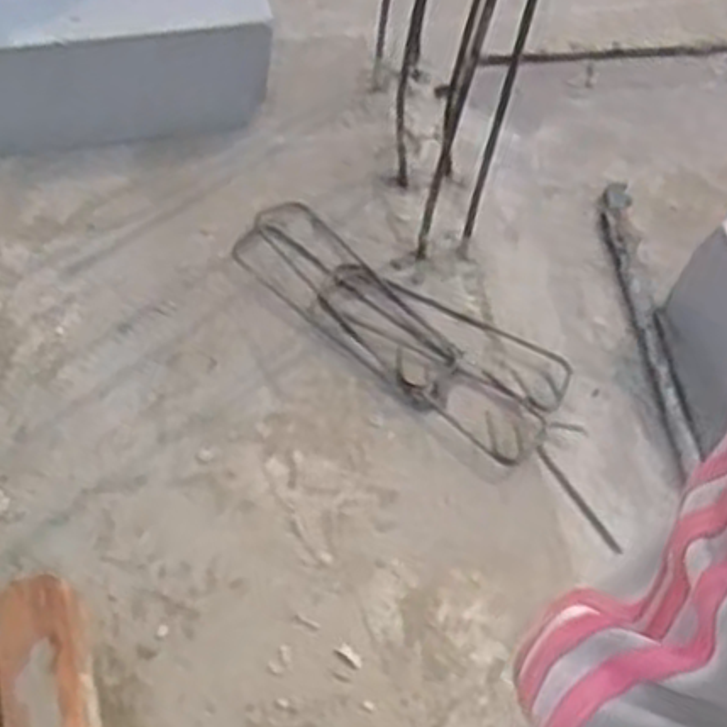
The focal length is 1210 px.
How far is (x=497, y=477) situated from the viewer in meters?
1.527

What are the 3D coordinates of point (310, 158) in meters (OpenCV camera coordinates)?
(-0.077, -0.296, 1.768)

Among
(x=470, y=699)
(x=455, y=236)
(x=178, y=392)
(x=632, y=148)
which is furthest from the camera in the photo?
(x=632, y=148)

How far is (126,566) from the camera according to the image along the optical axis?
140.4cm

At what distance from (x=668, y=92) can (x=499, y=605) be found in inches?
36.32

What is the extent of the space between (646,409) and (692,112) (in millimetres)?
550

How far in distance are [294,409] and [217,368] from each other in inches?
4.44

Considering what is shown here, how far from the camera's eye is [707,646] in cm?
39.8

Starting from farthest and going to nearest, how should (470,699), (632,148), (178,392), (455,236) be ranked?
(632,148) → (455,236) → (178,392) → (470,699)

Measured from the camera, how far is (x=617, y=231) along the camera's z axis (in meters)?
1.770

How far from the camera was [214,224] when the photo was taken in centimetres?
166.3

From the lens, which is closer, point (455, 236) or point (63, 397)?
point (63, 397)

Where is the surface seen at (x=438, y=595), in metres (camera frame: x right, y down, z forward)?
(0.089, 0.277, 1.441)

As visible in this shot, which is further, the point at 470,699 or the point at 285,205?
the point at 285,205

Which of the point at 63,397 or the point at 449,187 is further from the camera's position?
the point at 449,187

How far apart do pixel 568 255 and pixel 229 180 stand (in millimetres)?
492

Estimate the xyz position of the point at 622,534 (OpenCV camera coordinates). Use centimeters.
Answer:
(32.6, 21.6, 153.8)

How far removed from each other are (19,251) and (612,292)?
82.2cm

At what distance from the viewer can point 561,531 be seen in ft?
5.000

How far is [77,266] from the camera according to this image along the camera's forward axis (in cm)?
160.8

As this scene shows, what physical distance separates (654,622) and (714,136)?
1.622 m

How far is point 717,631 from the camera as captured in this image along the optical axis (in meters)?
0.396

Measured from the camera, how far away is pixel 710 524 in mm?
421
